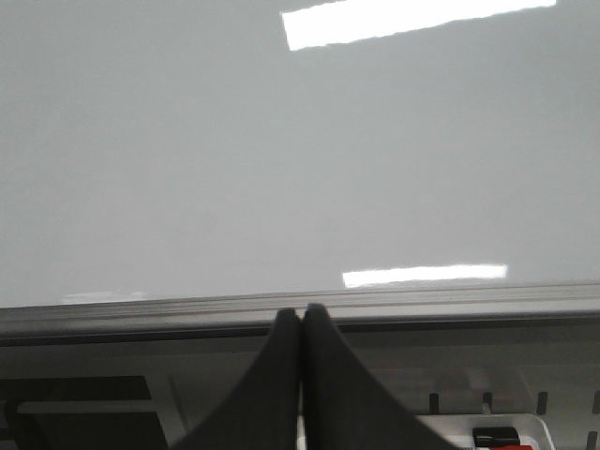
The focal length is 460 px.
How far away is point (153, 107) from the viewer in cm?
32.7

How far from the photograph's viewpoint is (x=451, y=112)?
0.29m

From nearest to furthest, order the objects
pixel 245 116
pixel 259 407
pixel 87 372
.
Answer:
pixel 259 407 → pixel 245 116 → pixel 87 372

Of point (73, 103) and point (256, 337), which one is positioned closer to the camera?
point (256, 337)

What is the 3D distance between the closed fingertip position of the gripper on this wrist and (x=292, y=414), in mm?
48

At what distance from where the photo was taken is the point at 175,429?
40.0 centimetres

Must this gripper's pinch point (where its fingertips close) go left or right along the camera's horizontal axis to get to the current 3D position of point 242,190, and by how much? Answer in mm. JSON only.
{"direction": "left", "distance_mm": 43}

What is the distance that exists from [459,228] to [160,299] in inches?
8.01

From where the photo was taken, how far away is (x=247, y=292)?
0.31 meters

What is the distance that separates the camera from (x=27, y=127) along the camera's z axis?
34.8cm

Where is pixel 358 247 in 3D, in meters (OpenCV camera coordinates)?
(0.035, 0.021, 0.296)

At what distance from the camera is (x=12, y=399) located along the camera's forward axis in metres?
0.41

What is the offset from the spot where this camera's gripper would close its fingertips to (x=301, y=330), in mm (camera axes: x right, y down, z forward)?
(-1, -7, -18)

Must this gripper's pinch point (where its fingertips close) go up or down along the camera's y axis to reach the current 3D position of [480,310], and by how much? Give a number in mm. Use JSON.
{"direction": "down", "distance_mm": 26}

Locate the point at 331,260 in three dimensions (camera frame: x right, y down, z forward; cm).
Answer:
(1.8, 2.9, 29.9)

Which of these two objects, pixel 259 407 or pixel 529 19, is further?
pixel 529 19

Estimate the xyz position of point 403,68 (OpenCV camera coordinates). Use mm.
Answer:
(64, -94, 297)

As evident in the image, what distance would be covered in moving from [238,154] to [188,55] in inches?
3.12

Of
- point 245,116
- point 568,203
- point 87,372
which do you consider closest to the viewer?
point 568,203

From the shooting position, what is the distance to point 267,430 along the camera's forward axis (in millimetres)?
65

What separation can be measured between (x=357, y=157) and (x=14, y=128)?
26.1 centimetres

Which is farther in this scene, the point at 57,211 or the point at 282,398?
the point at 57,211

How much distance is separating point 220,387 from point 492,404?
0.714 feet

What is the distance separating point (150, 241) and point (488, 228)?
0.22 metres

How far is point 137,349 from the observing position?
1.102 feet

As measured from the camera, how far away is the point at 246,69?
31.5cm
